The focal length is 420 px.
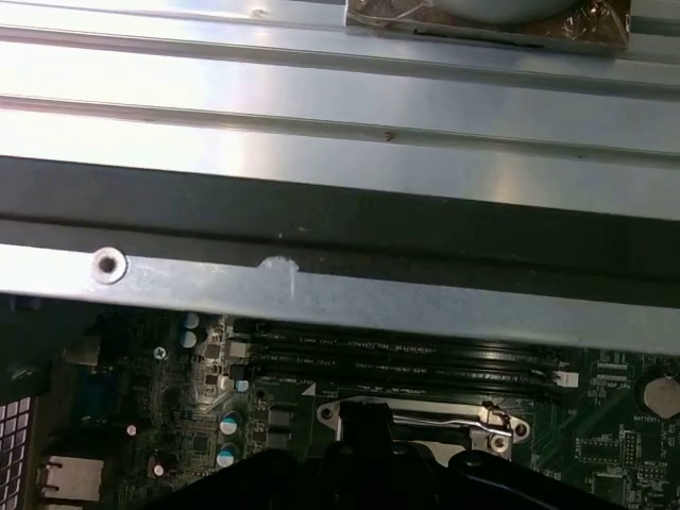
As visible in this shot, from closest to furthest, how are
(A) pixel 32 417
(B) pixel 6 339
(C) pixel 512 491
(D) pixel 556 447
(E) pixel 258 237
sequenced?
(E) pixel 258 237 < (C) pixel 512 491 < (B) pixel 6 339 < (A) pixel 32 417 < (D) pixel 556 447

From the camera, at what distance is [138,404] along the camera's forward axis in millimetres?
203

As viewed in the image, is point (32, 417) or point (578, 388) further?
point (578, 388)

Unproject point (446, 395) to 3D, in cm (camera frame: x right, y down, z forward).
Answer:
(5.2, 6.6, 20.3)

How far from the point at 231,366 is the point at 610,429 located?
187 mm

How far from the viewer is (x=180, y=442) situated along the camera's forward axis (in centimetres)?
20.2

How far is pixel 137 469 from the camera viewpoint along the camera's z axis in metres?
0.201

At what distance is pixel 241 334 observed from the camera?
0.650 feet

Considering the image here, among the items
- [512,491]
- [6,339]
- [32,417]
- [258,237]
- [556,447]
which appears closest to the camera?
[258,237]

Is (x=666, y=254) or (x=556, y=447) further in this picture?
(x=556, y=447)

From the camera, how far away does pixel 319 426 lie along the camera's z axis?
20.3cm

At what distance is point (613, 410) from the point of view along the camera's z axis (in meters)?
0.206

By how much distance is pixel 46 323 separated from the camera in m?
0.133

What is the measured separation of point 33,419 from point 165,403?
53 millimetres

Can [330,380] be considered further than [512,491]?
Yes

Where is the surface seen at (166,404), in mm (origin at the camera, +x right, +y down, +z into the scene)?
(-84, 70, 203)

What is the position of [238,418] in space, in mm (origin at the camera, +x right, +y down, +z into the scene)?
(-49, 76, 201)

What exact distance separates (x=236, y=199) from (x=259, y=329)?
0.146 meters

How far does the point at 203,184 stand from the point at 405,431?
6.88 inches

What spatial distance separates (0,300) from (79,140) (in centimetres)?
15.1

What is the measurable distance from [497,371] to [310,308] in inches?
6.86

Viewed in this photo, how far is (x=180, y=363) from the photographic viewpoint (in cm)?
20.4

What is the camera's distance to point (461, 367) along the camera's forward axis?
204 mm
